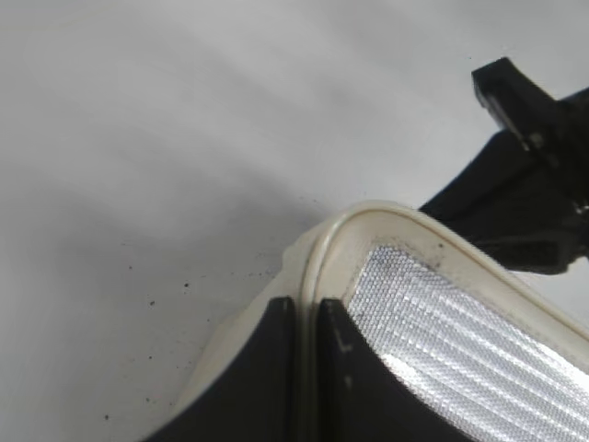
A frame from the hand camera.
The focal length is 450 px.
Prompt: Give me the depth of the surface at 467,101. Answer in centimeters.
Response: Around 32.2 centimeters

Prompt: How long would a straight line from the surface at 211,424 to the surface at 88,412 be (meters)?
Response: Around 0.170 meters

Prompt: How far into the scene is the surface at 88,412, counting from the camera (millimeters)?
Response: Around 202 millimeters

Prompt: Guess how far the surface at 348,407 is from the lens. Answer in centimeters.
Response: Around 7.1 centimeters

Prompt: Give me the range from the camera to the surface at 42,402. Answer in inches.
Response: Around 7.8 inches

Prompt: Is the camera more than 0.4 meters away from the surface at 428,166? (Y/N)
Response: N

